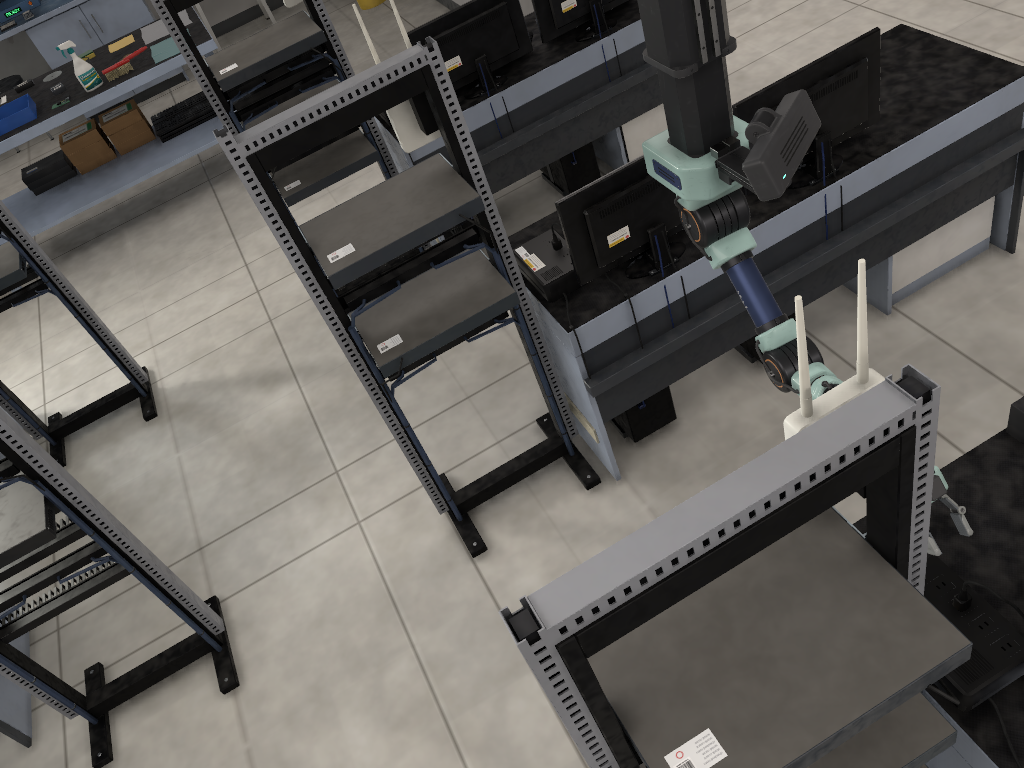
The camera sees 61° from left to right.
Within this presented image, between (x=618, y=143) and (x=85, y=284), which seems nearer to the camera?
(x=618, y=143)

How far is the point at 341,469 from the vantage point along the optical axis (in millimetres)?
3478

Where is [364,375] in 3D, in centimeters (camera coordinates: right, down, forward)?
(-43.8, -2.5, 258.9)

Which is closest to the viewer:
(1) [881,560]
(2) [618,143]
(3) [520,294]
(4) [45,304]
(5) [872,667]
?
(5) [872,667]

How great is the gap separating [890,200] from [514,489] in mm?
1595

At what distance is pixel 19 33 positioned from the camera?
6850mm

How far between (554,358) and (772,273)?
751 millimetres

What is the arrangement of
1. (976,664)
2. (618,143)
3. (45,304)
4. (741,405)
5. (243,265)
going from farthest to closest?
(45,304)
(243,265)
(618,143)
(741,405)
(976,664)

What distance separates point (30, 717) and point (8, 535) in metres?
1.14

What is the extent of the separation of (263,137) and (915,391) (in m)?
1.60

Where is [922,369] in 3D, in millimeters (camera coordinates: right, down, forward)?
(1413, -50, 2999)

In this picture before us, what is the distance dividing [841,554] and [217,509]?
9.273 ft

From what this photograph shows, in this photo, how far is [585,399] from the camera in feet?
9.21

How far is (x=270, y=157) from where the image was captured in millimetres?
2086

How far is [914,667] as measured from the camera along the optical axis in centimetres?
112.3

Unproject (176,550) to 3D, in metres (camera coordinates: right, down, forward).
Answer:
(-1.322, 0.656, 3.433)

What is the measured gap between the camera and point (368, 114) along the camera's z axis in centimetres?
212.9

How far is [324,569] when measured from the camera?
10.346 ft

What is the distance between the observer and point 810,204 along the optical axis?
8.771 ft

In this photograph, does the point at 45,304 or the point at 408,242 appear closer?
the point at 408,242

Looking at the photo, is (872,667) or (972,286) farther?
(972,286)

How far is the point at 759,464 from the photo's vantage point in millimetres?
1015

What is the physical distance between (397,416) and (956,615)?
5.410 feet
